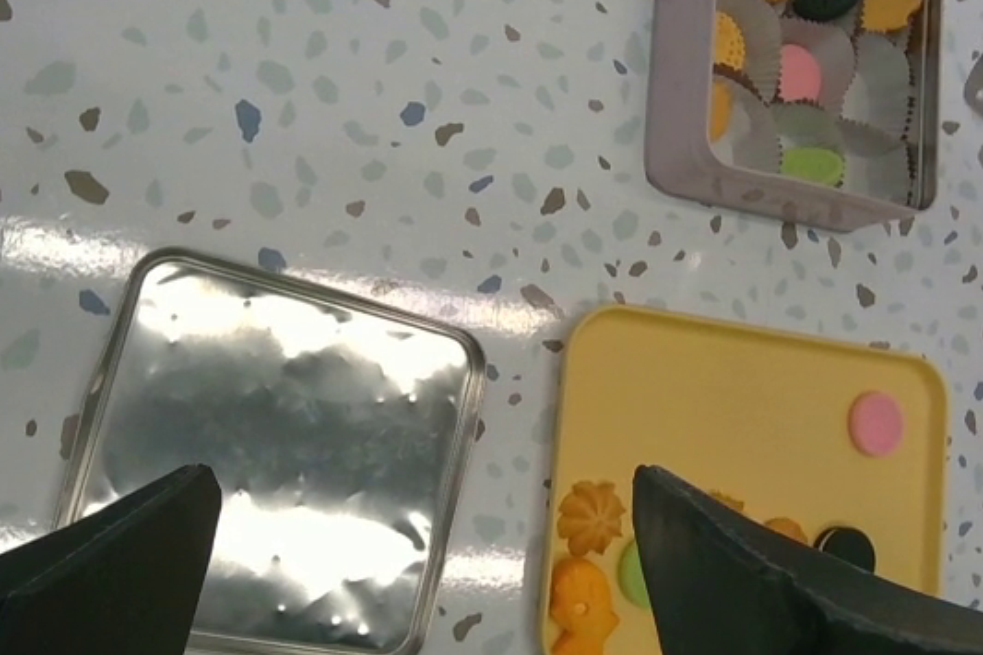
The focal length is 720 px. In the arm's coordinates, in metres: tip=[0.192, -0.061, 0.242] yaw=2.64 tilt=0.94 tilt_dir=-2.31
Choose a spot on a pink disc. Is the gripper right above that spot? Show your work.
Pink disc: pixel (875, 421)
Where the gripper would land: (297, 436)
Gap right in the picture ≈ 0.387 m
Gap up in the picture ≈ 0.006 m
Picture right, in the arm's axes = (cos(yaw), sin(yaw)) = (cos(2.64), sin(2.64)) = (-0.877, 0.481)
Picture up, in the arm's axes = (-sin(yaw), cos(yaw)) = (-0.481, -0.877)
Move = gap right * picture right + gap up * picture up = 0.387 * (-0.877, 0.481) + 0.006 * (-0.481, -0.877) = (-0.342, 0.181) m
New position = tip + move = (0.192, -0.061) + (-0.342, 0.181) = (-0.150, 0.120) m
Length of the move = sqrt((-0.342)^2 + 0.181^2) = 0.387 m
Lined up (within 0.02 m)? 0.387 >= 0.02, so no
